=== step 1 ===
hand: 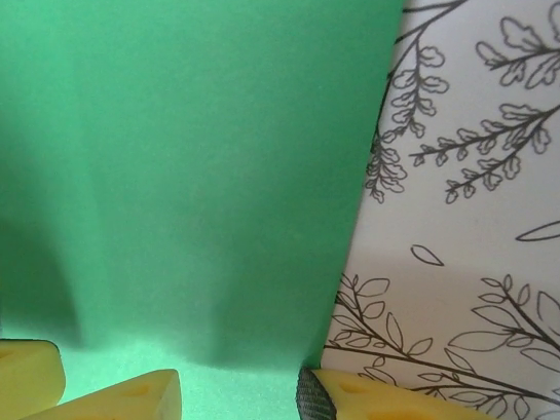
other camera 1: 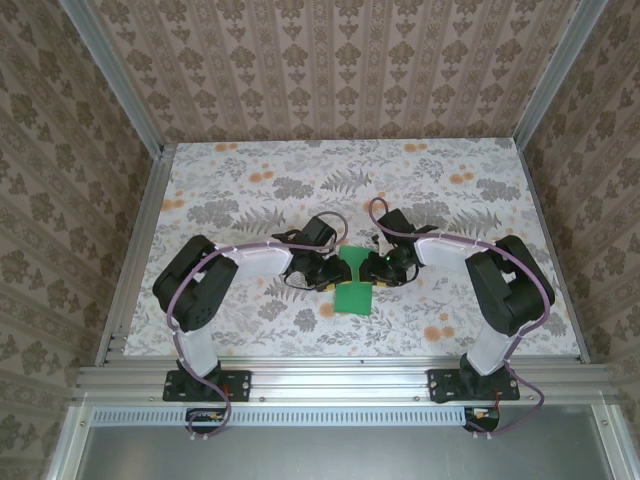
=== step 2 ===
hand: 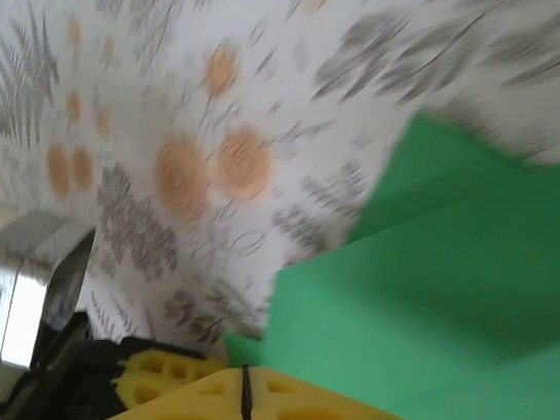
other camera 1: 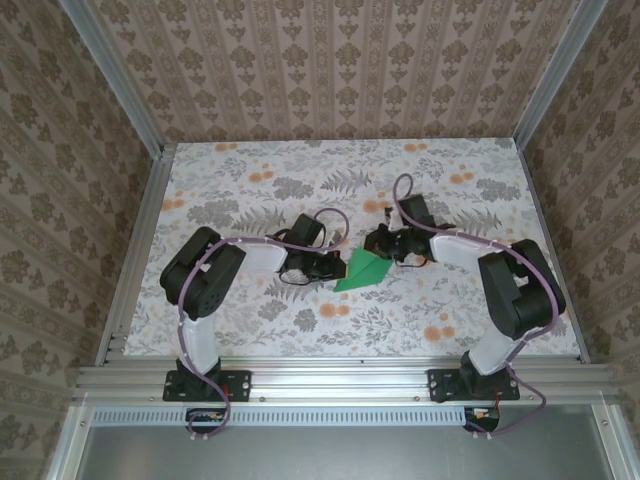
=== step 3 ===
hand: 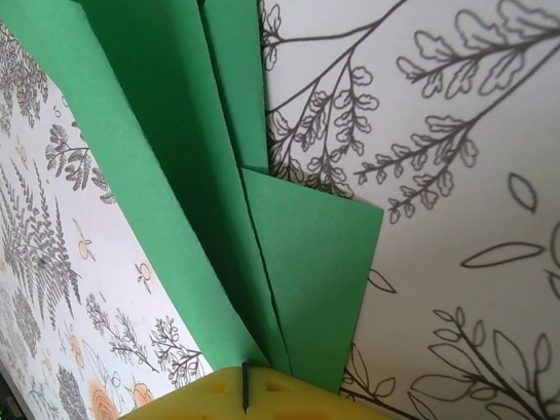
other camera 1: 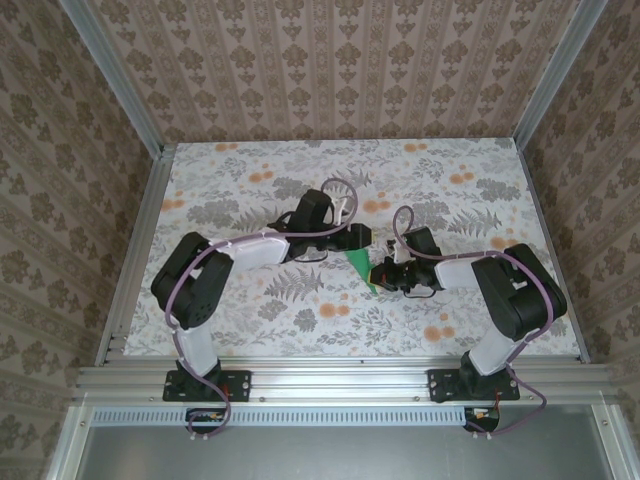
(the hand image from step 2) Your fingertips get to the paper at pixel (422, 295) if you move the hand five centimetres right, one centimetre up and three centimetres forward.
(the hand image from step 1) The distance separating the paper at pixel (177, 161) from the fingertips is five centimetres.
